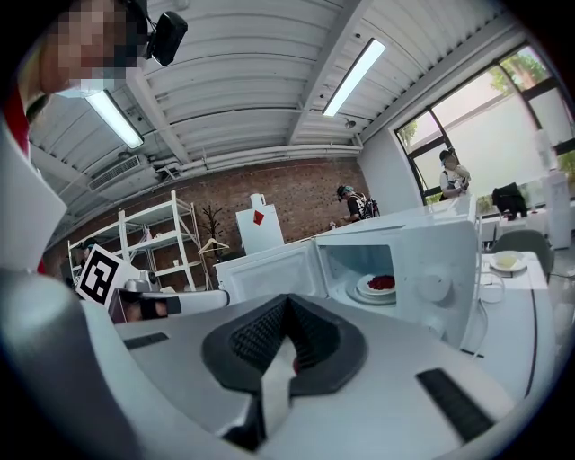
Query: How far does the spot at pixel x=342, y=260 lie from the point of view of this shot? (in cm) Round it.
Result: I'd say 49 centimetres.
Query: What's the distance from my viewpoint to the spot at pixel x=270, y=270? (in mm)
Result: It's 421 millimetres away.
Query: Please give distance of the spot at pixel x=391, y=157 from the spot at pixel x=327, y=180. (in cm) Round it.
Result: Straight line: 145 centimetres.
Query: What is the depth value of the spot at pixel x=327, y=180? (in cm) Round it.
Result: Approximately 271 centimetres.
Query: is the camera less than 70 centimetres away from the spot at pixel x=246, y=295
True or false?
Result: true
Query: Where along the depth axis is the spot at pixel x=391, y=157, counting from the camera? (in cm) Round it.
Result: Its depth is about 218 centimetres.
